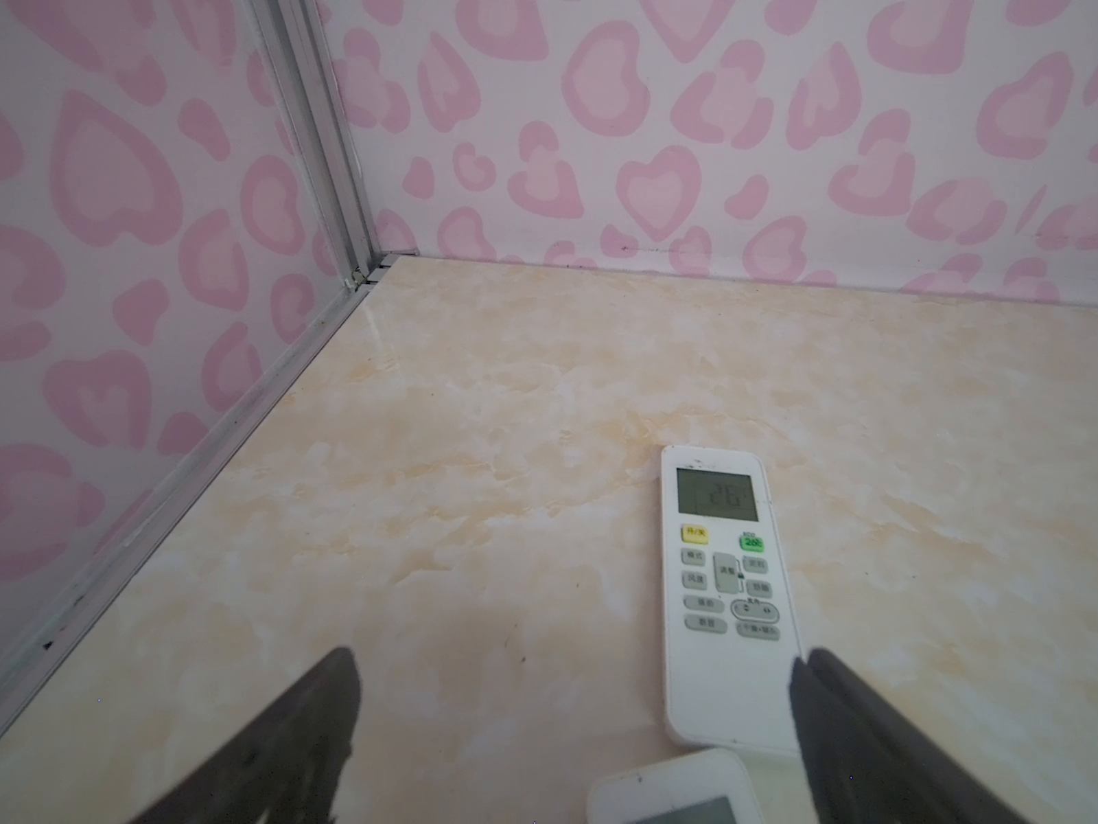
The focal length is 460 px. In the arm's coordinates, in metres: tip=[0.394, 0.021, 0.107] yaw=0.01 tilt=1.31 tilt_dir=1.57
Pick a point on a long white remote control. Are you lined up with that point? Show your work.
Long white remote control: at (731, 630)
Going straight down, the gripper lands at: (565, 795)
Error right in the picture ≈ 0.065 m
Error up in the picture ≈ 0.044 m
Picture right, in the arm's axes = (cos(yaw), sin(yaw)) = (cos(0.01), sin(0.01)) = (1.000, 0.010)
Picture up, in the arm's axes = (-sin(yaw), cos(yaw)) = (-0.010, 1.000)
Move = error right × picture right + error up × picture up = 0.065 × (1.000, 0.010) + 0.044 × (-0.010, 1.000) = (0.065, 0.045) m
New position = tip + move = (0.394, 0.021) + (0.065, 0.045) = (0.459, 0.066) m
Distance to move = √(0.065² + 0.045²) = 0.079 m
Lined up (within 0.02 m)? 0.079 ≥ 0.02, so no
